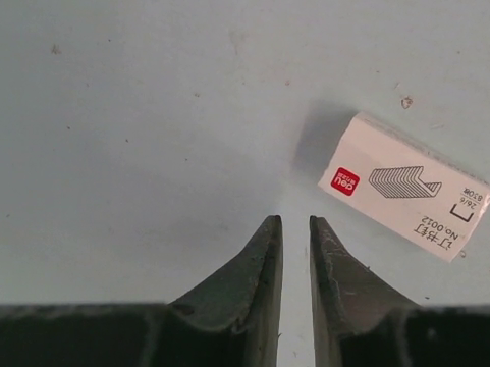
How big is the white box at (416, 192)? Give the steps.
True size: about 5.3 cm
Opposite edges: (337, 146), (475, 227)
Size in pixels = sqrt((475 - 337)^2 + (227 - 146)^2) = 160 px
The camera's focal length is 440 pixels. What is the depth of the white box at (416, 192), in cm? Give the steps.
Depth = focal length * true size / size in pixels = 440 * 5.3 / 160 = 14.6 cm
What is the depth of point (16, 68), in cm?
21.2
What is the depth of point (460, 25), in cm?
15.2
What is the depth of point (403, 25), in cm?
15.7
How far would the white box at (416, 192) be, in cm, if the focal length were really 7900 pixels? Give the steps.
Depth = focal length * true size / size in pixels = 7900 * 5.3 / 160 = 261.7 cm
